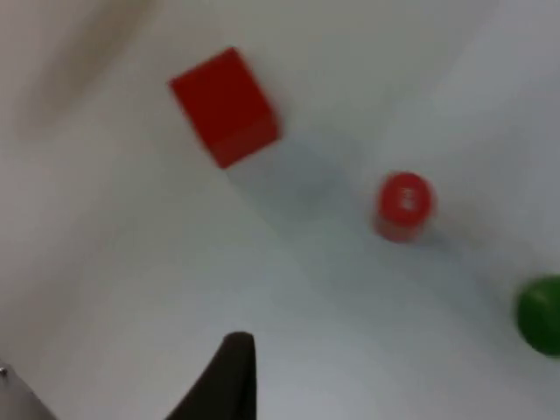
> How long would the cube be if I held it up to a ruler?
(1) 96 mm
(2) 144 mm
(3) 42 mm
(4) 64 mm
4
